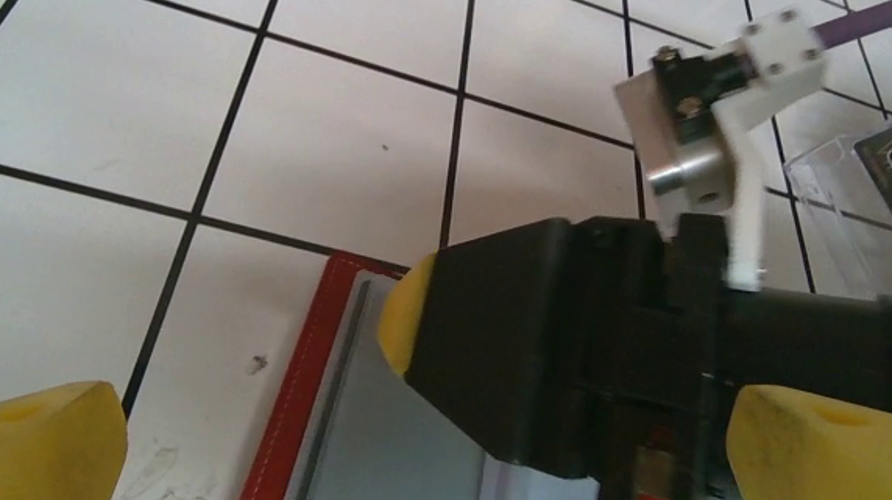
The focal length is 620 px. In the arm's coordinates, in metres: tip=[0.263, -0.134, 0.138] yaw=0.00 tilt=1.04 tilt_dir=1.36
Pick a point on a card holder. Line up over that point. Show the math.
Card holder: at (367, 444)
Spot straight below the gripper: (294, 489)
Error right in the image ≈ 0.023 m
Error up in the image ≈ 0.014 m
Image right, in the arm's axes = (cos(yaw), sin(yaw)) = (cos(0.00), sin(0.00)) = (1.000, 0.000)
Image up, in the arm's axes = (-sin(yaw), cos(yaw)) = (0.000, 1.000)
Move = error right · image right + error up · image up = 0.023 · (1.000, 0.000) + 0.014 · (0.000, 1.000) = (0.023, 0.014) m
New position = tip + move = (0.263, -0.134) + (0.023, 0.014) = (0.286, -0.120) m
Length of the move = √(0.023² + 0.014²) = 0.027 m
Lined up before the move (within 0.02 m)? 0.027 ≥ 0.02, so no
